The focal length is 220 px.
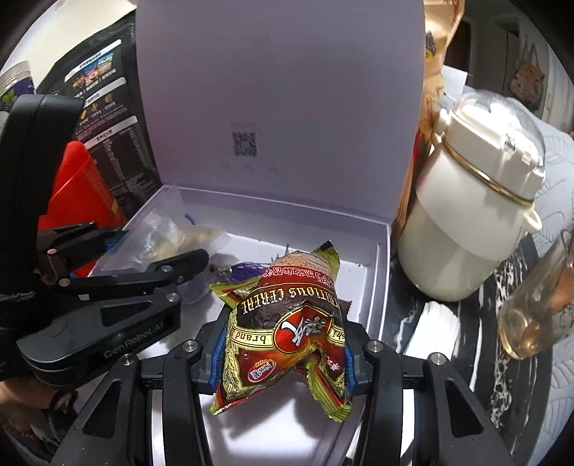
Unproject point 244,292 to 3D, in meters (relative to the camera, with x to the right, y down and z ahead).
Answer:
(-0.019, 0.024, 0.106)

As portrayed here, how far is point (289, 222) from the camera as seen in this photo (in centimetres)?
18.0

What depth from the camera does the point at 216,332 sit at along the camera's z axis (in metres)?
0.087

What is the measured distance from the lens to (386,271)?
4.87 inches

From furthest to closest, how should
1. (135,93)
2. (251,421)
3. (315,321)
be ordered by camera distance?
(135,93) > (251,421) > (315,321)

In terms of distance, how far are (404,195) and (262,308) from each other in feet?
0.393

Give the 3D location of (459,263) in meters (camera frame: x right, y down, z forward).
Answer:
(0.121, 0.013, 0.115)

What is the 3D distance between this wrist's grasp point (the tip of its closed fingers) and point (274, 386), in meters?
0.063

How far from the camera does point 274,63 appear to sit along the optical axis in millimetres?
98

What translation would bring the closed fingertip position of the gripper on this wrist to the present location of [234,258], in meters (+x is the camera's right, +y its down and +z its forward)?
(-0.046, -0.023, 0.074)

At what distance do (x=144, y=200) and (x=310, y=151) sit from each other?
0.214 metres

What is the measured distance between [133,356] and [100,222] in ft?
0.552

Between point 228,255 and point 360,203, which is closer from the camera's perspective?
point 360,203

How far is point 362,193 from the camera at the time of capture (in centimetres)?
13.9

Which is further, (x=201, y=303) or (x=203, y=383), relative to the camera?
(x=201, y=303)

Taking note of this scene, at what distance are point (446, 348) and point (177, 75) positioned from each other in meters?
0.289

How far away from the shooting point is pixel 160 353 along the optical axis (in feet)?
0.484

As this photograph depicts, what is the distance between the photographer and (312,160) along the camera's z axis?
0.447ft

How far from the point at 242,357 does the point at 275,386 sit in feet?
0.260

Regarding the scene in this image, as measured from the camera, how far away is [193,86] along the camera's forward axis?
0.402 feet

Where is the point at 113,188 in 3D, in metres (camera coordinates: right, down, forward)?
(-0.200, -0.067, 0.199)

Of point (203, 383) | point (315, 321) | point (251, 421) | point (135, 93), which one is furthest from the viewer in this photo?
point (135, 93)

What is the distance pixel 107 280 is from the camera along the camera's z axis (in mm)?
81

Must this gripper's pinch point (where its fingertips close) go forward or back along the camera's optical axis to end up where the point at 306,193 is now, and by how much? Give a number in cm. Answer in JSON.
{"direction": "forward", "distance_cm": 2.6}

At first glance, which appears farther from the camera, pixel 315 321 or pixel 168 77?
pixel 168 77

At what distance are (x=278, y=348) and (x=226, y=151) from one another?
140 millimetres

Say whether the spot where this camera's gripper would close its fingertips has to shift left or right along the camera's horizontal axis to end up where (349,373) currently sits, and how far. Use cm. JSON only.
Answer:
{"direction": "right", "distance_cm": 2.3}
